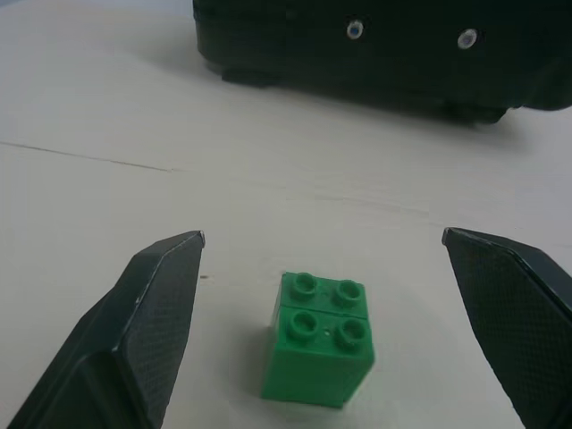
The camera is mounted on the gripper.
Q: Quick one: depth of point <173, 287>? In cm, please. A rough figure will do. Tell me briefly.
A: It's 8 centimetres away.
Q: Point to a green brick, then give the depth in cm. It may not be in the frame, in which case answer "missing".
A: <320, 340>, 11 centimetres
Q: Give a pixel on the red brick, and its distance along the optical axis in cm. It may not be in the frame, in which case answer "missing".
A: missing
